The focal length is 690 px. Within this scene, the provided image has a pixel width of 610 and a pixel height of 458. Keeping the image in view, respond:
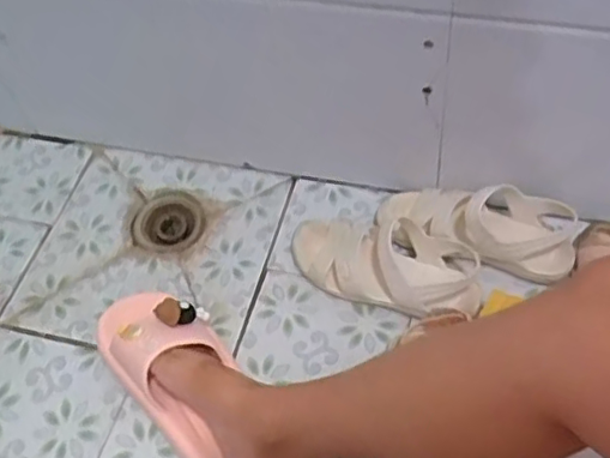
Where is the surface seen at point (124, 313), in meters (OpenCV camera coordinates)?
(-0.213, 0.100, 0.828)

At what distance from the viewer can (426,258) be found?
2.843ft

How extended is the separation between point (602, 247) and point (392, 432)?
44.2cm

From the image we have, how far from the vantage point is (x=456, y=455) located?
0.516 meters

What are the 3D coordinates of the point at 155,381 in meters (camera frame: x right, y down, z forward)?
(-0.159, 0.163, 0.747)

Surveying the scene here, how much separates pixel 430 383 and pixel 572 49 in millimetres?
389

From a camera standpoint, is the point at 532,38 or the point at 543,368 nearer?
the point at 543,368

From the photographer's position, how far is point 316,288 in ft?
2.891

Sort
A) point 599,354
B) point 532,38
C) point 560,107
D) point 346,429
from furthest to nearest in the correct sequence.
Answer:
point 560,107
point 532,38
point 346,429
point 599,354

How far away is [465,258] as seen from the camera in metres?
0.881

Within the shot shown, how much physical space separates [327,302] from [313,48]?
309 millimetres

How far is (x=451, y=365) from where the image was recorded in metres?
0.502

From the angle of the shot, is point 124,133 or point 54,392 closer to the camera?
point 54,392

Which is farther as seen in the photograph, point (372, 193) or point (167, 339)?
point (372, 193)

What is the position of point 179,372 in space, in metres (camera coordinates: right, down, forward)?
(-0.130, 0.148, 0.723)

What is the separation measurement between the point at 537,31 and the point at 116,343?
0.566 m

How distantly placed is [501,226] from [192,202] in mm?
432

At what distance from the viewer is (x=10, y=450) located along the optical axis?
0.797m

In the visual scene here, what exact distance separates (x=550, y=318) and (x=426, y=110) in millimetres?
422

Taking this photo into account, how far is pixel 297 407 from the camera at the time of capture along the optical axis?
24.47 inches

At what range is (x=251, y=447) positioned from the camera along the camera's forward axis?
2.203 feet

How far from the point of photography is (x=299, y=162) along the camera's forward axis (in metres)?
1.000

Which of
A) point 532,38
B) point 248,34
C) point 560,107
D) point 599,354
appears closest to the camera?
point 599,354
